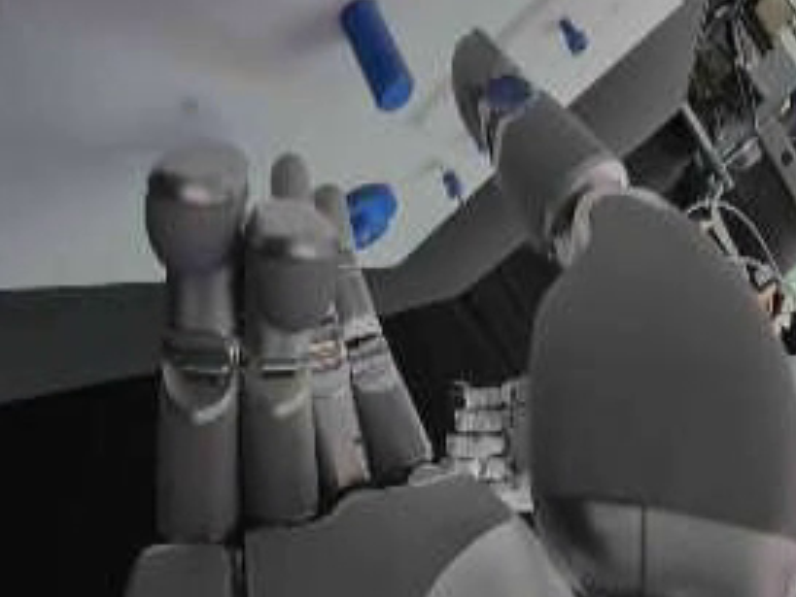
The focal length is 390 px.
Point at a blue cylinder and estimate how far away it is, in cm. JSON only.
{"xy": [365, 27], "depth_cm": 14.1}
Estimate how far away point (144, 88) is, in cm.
11.6
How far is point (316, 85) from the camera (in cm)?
17.5
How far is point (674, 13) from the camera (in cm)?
31.8
